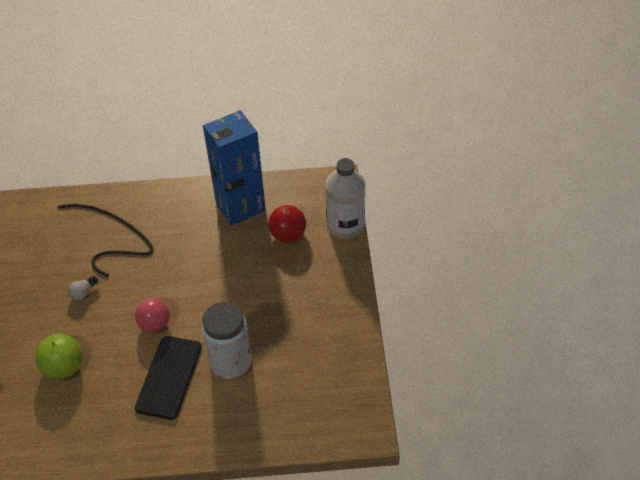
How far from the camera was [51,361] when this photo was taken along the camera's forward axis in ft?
4.526

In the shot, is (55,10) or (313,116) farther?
(55,10)

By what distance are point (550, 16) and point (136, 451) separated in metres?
2.298

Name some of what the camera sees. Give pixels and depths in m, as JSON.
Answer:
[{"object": "jar", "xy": [226, 340], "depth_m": 1.334}, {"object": "box", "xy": [235, 167], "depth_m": 1.517}]

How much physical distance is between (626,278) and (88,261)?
1452 mm

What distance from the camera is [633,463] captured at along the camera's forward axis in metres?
2.034

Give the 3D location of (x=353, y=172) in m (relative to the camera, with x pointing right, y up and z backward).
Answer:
(0.056, 0.114, -1.502)

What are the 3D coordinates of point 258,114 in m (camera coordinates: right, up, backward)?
(-0.192, 0.392, -2.789)

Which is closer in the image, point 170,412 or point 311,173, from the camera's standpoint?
point 170,412

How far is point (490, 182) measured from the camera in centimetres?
258.7

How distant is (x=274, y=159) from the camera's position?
2665 mm

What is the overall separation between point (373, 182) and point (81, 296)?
1254mm

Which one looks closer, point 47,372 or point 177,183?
point 47,372

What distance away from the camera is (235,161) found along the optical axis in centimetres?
150.7

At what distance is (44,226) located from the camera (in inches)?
64.18

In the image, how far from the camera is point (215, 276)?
1.550 m

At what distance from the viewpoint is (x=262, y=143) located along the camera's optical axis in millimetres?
2708

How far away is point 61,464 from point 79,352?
0.174 m
